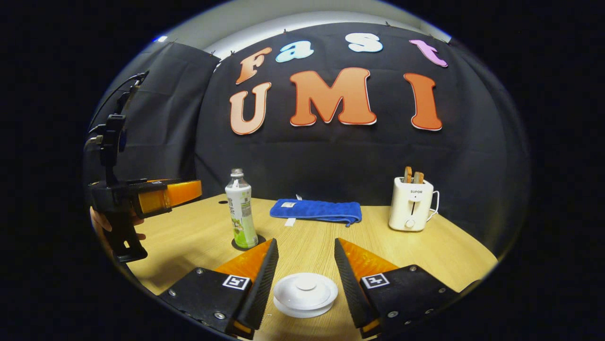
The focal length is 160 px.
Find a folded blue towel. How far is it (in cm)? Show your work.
Position in the image: (315, 210)
Opposite edges: (270, 209), (361, 214)
Size in pixels = √((361 - 270)² + (214 - 209)²) = 91 px
True size ≈ 33.4 cm
Depth = focal length · true size / size in pixels = 160 · 33.4 / 91 = 58.7 cm
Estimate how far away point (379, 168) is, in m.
0.556
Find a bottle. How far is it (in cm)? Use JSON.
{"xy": [241, 213], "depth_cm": 30.1}
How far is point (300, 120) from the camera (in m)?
0.610
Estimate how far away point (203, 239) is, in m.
0.349
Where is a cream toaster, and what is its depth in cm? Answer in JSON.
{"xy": [411, 203], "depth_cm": 35.0}
